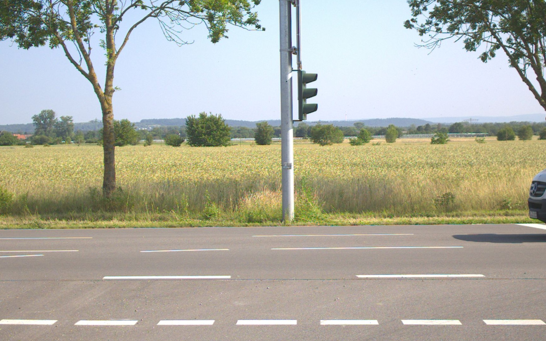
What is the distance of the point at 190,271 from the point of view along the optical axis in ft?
45.2

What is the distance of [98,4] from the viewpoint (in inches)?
1453

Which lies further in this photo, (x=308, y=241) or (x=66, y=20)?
(x=66, y=20)

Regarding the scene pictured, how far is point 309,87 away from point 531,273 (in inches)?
481

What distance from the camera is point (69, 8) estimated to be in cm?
3231

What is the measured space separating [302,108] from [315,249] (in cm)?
857

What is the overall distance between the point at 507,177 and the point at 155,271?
27188 mm

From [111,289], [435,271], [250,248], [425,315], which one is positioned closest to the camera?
[425,315]

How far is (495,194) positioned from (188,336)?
25623 mm

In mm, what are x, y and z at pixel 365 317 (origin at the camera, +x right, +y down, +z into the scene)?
(840, 1322, 9864)

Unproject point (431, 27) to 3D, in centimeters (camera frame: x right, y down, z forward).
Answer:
(515, -462, 3530)

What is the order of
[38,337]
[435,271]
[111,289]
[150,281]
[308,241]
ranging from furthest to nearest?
[308,241]
[435,271]
[150,281]
[111,289]
[38,337]

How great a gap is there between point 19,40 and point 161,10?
6.09 meters

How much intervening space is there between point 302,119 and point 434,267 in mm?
11268

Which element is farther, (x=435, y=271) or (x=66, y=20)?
(x=66, y=20)

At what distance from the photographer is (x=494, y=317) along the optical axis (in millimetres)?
9641

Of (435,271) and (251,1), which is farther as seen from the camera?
(251,1)

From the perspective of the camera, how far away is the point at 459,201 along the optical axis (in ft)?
110

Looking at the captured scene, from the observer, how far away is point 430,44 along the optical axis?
34.2 meters

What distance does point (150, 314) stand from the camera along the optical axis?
32.8 ft

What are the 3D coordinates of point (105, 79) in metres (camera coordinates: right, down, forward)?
(-5.09, -2.76, 33.00)

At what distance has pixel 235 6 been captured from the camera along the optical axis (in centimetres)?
3349

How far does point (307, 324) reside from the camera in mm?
9355
